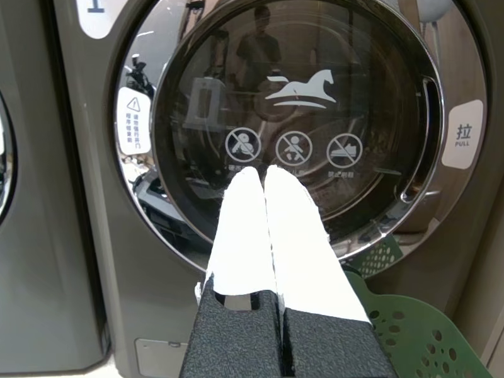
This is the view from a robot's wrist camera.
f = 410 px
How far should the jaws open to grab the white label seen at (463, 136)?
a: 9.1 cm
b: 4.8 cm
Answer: b: 4.8 cm
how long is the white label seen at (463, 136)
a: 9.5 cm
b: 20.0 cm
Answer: a: 9.5 cm
